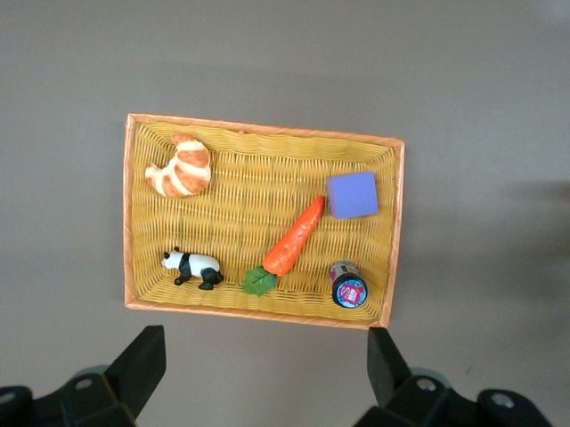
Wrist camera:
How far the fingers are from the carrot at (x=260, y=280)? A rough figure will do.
366 mm
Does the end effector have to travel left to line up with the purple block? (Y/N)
N
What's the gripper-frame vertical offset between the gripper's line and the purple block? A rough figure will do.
Up 70 mm
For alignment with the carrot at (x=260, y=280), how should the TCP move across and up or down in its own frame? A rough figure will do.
Left 32 mm and down 66 mm
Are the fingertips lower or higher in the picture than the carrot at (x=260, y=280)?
Lower
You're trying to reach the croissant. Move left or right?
Left
